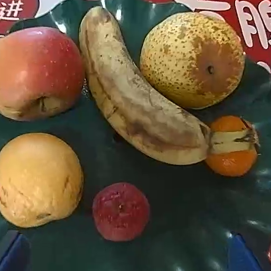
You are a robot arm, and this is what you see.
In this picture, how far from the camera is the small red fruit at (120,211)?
16.8 centimetres.
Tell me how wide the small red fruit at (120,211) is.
3.3 centimetres.
